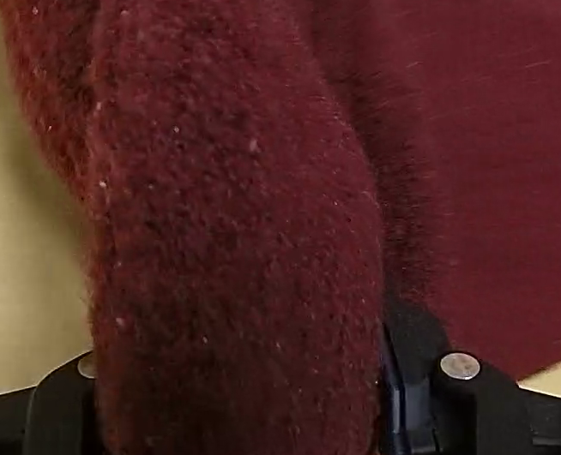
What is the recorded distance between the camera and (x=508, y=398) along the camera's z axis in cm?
7.2

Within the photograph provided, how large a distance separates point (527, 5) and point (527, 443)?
241 mm

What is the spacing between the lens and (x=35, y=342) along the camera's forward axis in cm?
14.4

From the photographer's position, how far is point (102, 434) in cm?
7.0

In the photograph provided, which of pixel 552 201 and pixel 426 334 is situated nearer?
pixel 426 334

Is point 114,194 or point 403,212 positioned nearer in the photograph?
point 114,194

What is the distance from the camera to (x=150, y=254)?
0.231ft

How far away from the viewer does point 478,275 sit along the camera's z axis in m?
0.199

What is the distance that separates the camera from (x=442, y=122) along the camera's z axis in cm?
19.6

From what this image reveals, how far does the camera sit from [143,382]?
68mm

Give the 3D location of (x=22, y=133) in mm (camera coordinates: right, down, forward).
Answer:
(-78, -26, 144)

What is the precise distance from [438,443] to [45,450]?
0.183ft

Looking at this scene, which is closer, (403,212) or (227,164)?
(227,164)

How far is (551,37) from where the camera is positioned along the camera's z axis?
0.780ft

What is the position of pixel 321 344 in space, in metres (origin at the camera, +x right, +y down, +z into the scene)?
(0.006, 0.017, 0.075)

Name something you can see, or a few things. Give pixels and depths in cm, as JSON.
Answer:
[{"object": "sweater", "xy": [487, 82], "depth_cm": 21.1}]

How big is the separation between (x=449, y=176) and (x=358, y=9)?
0.235ft

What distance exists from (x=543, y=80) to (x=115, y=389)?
0.240 m
